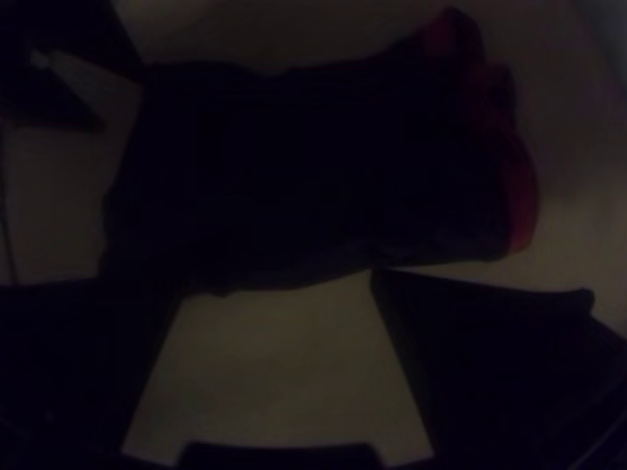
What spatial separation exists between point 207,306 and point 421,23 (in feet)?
0.934

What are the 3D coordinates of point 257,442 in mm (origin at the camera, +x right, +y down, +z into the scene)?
(-40, 174, 201)

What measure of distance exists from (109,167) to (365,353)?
0.248m

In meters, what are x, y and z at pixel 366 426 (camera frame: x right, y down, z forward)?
(0.045, 0.153, 0.199)

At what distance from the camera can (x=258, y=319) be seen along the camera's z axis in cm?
20.0

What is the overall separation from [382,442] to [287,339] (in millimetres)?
126

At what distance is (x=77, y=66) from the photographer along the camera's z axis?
202 millimetres

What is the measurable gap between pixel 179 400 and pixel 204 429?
33 millimetres

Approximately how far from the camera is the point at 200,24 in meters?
0.200

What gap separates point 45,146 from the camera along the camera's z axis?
20.3 cm

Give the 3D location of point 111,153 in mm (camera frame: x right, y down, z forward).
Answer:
(-168, -64, 202)

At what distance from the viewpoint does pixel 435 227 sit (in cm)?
18.2

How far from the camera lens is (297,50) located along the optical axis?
0.198 metres

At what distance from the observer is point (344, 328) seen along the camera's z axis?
19.9 cm

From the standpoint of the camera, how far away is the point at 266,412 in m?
0.200

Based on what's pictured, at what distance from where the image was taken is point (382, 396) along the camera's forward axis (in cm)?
19.9

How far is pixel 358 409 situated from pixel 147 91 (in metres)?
0.302

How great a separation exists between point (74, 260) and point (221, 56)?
0.221m
